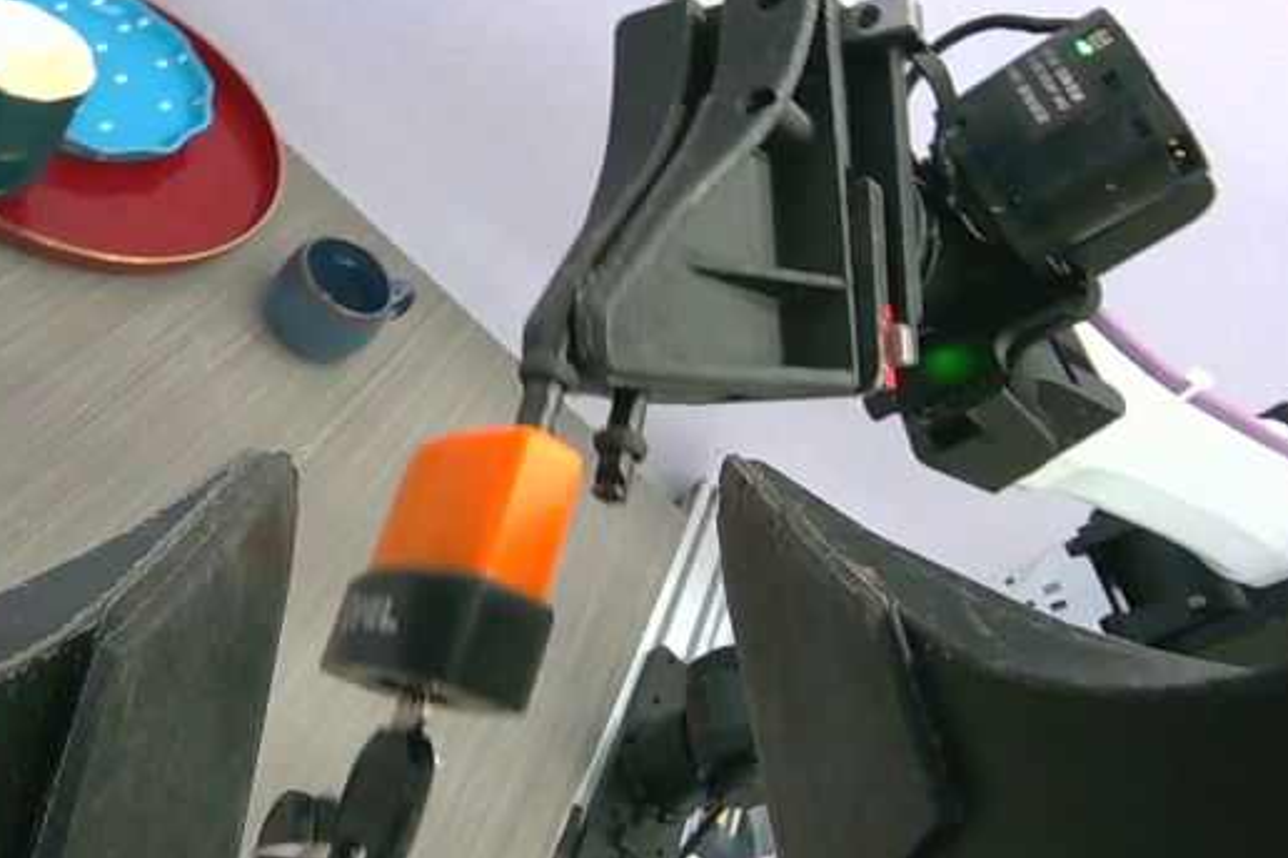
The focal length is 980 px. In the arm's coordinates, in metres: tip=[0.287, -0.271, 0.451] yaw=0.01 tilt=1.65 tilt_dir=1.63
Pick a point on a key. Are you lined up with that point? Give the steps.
Key: at (380, 806)
Going straight down, the gripper lands at: (443, 530)
Offset right in the image ≈ 0.002 m
Offset up in the image ≈ -0.039 m
Image right, in the arm's axes = (cos(yaw), sin(yaw)) = (cos(0.01), sin(0.01)) = (1.000, 0.010)
Image up, in the arm's axes = (-sin(yaw), cos(yaw)) = (-0.010, 1.000)
Move = offset right · image right + offset up · image up = 0.002 · (1.000, 0.010) + (-0.039) · (-0.010, 1.000) = (0.002, -0.039) m
Target = tip + move = (0.287, -0.271) + (0.002, -0.039) = (0.289, -0.310) m
Distance to move = √(0.002² + (-0.039)²) = 0.039 m
Lined up (within 0.02 m)? 0.039 ≥ 0.02, so no
